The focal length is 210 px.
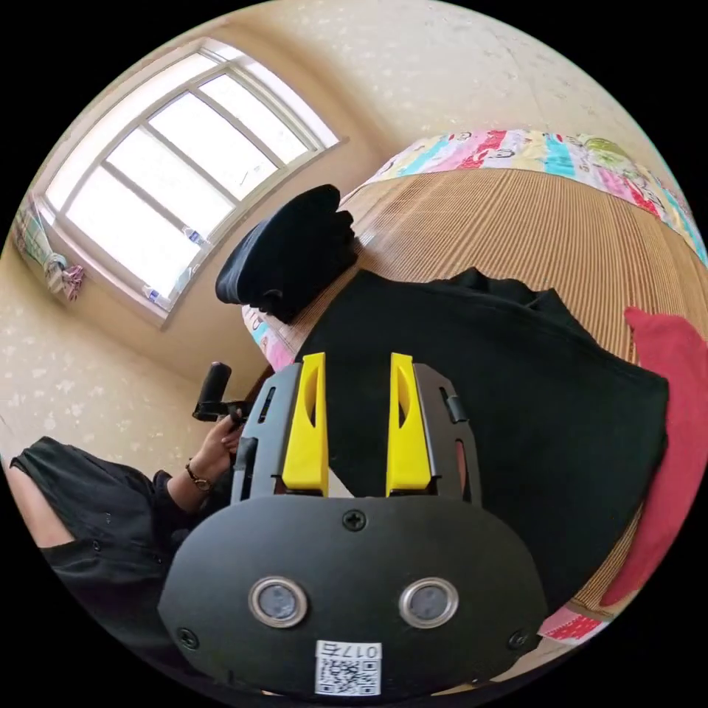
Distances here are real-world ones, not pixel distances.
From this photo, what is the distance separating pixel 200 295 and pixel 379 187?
1.42 meters

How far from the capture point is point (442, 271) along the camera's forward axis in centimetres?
39.5

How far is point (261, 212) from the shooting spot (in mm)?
1246

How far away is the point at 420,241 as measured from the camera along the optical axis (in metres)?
0.48

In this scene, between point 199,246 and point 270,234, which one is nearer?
point 270,234

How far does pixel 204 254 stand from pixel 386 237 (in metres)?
1.45

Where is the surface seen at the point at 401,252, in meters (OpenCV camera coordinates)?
(0.122, -0.289, 0.497)

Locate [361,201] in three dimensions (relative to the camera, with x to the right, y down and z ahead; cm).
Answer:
(3.2, -78.7, 84.4)

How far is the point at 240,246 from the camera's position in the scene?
20.90 inches

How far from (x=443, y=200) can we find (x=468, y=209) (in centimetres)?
12.6

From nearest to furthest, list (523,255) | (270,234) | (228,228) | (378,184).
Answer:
(523,255) < (270,234) < (378,184) < (228,228)

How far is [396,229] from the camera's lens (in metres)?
0.56

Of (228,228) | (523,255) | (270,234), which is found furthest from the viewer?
(228,228)

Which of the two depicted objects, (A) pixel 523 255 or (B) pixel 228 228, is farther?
(B) pixel 228 228

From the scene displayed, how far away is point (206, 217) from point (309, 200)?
140.6 centimetres

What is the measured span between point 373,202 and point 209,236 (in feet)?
4.24

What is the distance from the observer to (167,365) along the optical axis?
129.4cm

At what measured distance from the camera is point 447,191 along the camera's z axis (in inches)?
20.86

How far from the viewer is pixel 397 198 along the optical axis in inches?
26.59

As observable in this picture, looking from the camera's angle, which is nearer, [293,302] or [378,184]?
[293,302]

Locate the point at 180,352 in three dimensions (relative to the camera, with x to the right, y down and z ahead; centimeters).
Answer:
(-140.6, -8.5, 132.7)

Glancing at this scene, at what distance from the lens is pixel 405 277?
445 mm

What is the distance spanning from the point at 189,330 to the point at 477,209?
1870 mm
